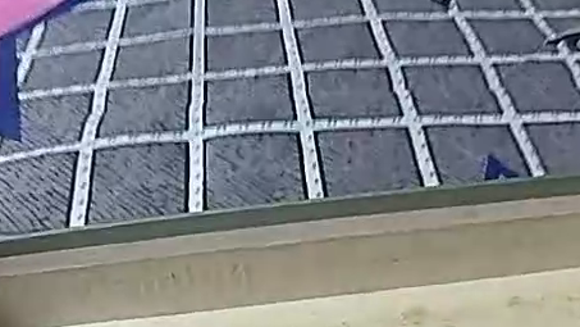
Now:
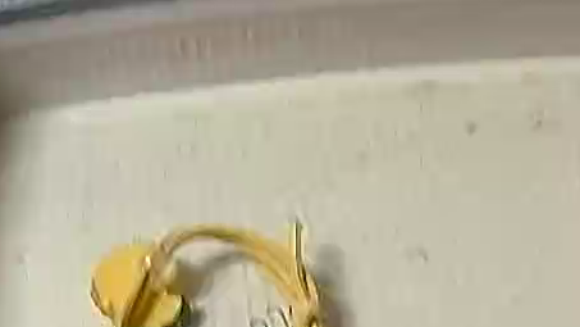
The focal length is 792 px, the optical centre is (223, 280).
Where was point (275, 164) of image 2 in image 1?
out of view
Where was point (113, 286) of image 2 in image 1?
out of view
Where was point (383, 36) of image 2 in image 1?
[373, 265]
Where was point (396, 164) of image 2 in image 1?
out of view
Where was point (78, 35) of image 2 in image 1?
[71, 266]
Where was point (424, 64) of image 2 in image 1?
[413, 289]
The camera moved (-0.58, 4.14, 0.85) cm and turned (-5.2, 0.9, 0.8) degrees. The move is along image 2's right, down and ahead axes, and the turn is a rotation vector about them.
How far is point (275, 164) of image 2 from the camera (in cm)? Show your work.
Same point in image 1: out of view, so can't triangulate
Depth ≈ 18.9 cm
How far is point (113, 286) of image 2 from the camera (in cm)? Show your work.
Same point in image 1: out of view, so can't triangulate
Depth ≈ 15.9 cm
